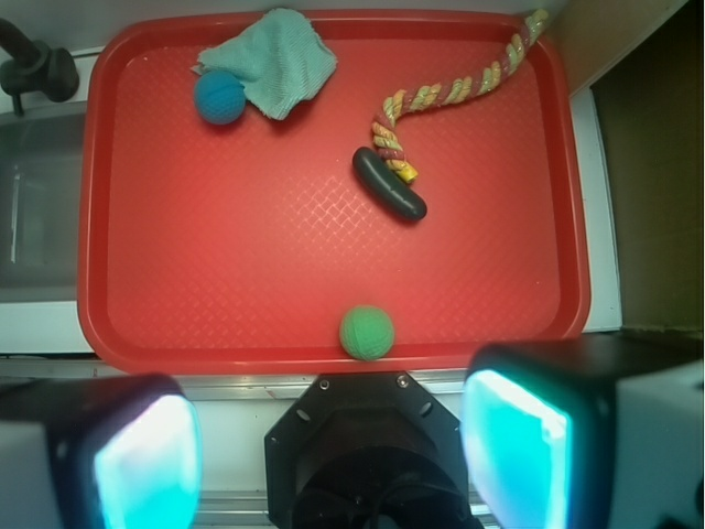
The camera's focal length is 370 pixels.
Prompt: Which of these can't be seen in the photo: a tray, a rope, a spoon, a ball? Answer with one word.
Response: Spoon

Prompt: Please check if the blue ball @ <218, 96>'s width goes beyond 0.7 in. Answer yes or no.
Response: Yes.

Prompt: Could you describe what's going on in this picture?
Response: A red tray with a textured surface holds a few small objects: a blue ball beside a teal cloth, a twisted multicoloured rope, a dark green pickle-shaped item and a green ball. A toy-sized sink with a black tap is on the left, and parts of a gripper with glowing bluish-white pads are at the bottom.

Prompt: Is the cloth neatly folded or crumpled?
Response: It is crumpled.

